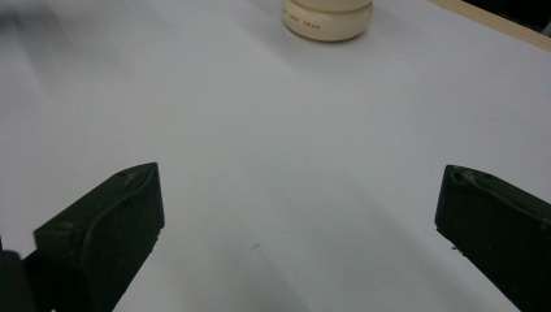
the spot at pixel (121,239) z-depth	6 cm
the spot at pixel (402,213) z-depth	18 cm
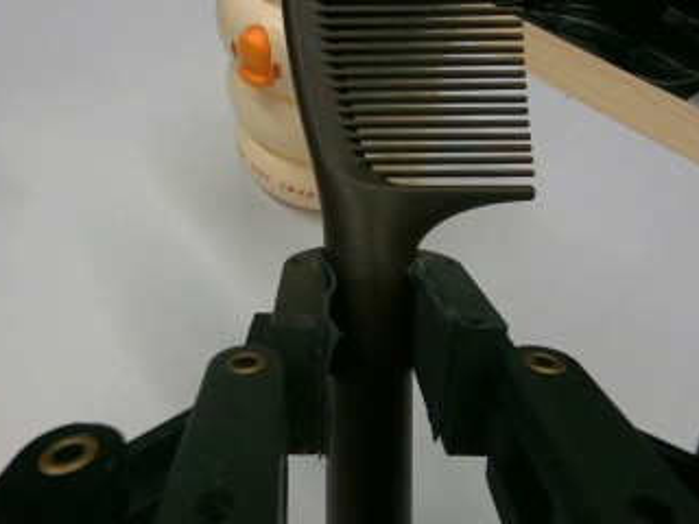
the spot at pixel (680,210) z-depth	26 cm
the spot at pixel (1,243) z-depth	22 cm
